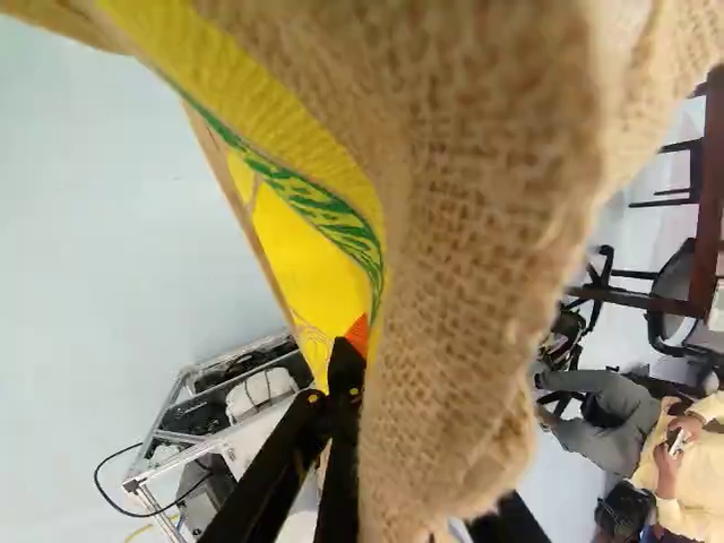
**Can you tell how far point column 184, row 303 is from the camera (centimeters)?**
Roughly 95.4 cm from the viewpoint.

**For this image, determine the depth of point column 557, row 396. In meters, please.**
The depth is 1.691 m.

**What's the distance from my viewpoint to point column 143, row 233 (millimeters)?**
Its depth is about 874 mm.

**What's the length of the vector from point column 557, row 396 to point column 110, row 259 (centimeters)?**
Looks like 230.6 cm.

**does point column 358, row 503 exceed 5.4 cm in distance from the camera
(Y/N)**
Y

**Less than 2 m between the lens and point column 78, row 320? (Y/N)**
Y

